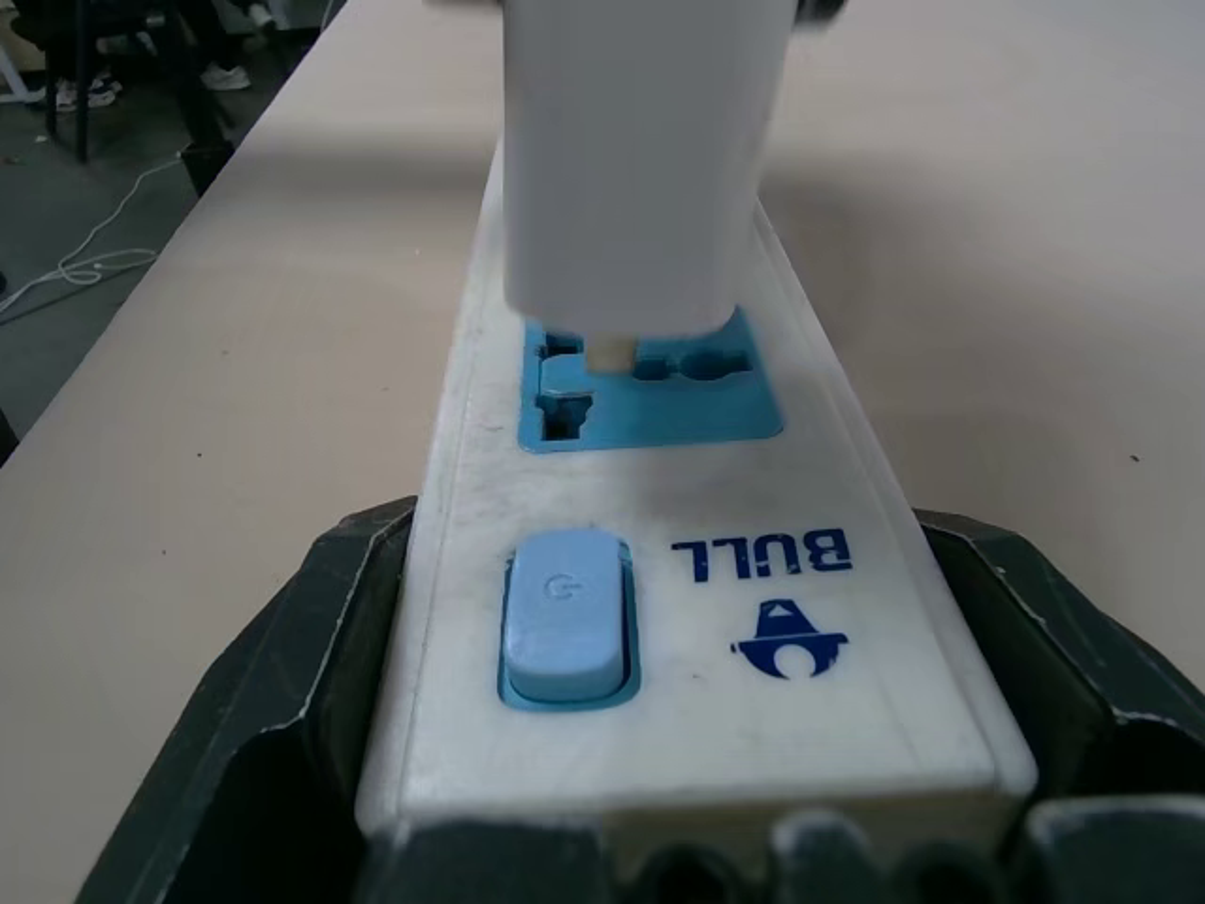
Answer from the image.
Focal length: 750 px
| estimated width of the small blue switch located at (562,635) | 1 cm |
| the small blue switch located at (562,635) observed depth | 6 cm |
